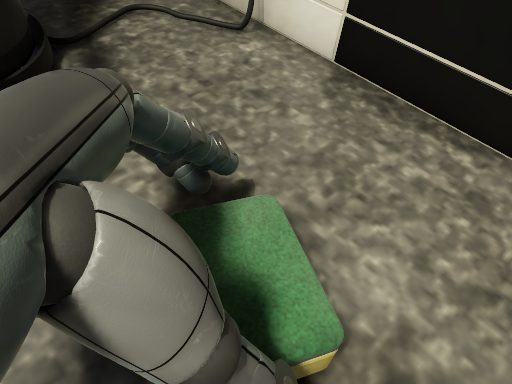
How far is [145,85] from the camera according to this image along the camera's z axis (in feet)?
1.176

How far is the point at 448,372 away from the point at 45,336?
0.204m

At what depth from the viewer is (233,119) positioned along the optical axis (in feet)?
1.103

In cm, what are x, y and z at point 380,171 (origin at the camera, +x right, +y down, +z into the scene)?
(9.4, -1.5, 30.8)

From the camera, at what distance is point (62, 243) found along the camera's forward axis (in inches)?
3.14

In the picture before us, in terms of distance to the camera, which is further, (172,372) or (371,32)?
(371,32)

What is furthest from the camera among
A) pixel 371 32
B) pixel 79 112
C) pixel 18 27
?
pixel 371 32

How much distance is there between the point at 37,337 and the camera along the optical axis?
0.203 metres

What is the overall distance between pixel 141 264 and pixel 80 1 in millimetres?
468

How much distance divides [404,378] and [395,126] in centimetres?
21.2

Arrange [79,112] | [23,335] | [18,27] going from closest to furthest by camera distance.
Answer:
[23,335]
[79,112]
[18,27]

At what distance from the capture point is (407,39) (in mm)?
343

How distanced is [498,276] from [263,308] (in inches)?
6.26

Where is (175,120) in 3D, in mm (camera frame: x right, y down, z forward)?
(-33, -30, 170)

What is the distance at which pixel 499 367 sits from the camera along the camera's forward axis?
213 millimetres

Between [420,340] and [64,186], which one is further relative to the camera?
[420,340]

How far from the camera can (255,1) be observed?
0.447 m

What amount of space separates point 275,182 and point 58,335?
0.162 metres

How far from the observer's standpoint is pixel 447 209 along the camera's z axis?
287 millimetres

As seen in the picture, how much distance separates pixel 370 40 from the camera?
369mm

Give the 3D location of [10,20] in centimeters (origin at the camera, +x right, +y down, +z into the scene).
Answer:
(-18.9, -13.2, 31.4)

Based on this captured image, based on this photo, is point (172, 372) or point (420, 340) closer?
point (172, 372)

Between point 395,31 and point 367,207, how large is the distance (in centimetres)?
16.6
